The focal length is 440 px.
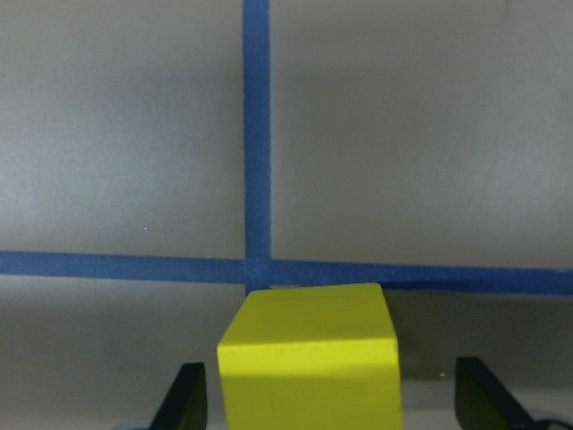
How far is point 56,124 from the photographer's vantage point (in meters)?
0.173

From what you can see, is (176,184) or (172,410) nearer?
(172,410)

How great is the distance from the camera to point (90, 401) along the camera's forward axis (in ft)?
0.618

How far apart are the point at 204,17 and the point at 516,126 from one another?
0.389 ft

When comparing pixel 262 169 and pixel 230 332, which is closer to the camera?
pixel 230 332

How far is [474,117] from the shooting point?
15.4 cm

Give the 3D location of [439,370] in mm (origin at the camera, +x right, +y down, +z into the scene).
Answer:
(59, 60, 167)

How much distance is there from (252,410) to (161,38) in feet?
0.437

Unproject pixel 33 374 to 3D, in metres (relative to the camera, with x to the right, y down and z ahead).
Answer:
(-0.109, 0.069, 0.190)

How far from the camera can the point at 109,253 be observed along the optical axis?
7.00 inches

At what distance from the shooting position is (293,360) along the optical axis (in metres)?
0.120

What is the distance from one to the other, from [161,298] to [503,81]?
0.500 feet

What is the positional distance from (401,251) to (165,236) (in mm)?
92

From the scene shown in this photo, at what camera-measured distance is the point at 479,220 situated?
0.158 meters

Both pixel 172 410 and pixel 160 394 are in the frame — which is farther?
pixel 160 394

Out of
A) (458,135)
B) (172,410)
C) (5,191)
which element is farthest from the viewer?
(5,191)

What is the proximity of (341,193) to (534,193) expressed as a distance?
69 mm

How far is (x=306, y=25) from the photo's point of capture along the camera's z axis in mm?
157

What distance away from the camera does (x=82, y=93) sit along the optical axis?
170mm

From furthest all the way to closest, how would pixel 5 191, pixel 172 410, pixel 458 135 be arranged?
pixel 5 191 → pixel 458 135 → pixel 172 410

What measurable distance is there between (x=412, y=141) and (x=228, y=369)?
3.93 inches

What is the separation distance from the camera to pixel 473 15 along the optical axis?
149 mm

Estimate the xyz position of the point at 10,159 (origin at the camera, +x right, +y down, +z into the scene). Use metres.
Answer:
(-0.111, -0.022, 0.178)
